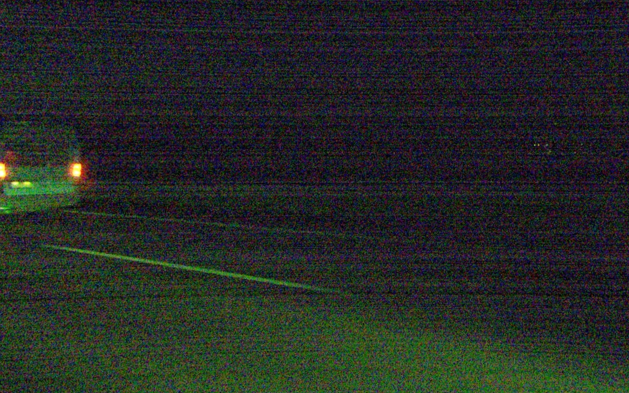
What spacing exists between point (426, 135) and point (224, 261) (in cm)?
3267

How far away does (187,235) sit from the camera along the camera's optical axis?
461 inches

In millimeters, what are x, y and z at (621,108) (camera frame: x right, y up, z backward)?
(14670, 4028, -23884)

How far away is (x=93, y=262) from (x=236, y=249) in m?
2.16

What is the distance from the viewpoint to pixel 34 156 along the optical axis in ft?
45.3

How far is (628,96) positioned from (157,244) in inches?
892

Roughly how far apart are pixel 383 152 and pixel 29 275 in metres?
63.2

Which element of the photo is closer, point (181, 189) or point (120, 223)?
point (120, 223)

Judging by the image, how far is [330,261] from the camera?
8349mm

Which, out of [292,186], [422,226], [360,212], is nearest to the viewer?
[422,226]

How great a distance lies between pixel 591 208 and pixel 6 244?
11.7 metres

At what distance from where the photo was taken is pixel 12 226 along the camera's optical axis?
13.7m

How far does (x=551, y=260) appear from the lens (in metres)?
8.02

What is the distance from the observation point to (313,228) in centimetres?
1238

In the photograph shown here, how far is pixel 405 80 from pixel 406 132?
3.89 meters

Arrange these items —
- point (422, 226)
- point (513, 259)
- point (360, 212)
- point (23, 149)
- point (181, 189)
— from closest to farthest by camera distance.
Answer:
point (513, 259) → point (422, 226) → point (23, 149) → point (360, 212) → point (181, 189)

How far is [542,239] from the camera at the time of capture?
10123 millimetres

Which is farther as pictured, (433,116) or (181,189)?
(433,116)

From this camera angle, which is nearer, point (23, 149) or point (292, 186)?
point (23, 149)

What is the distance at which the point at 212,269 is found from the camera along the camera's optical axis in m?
8.00

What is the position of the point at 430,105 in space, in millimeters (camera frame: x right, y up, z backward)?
(8671, 6493, -39318)

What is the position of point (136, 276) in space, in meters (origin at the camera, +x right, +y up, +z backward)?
(-2.30, -1.00, -7.67)

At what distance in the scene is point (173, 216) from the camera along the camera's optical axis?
51.7ft
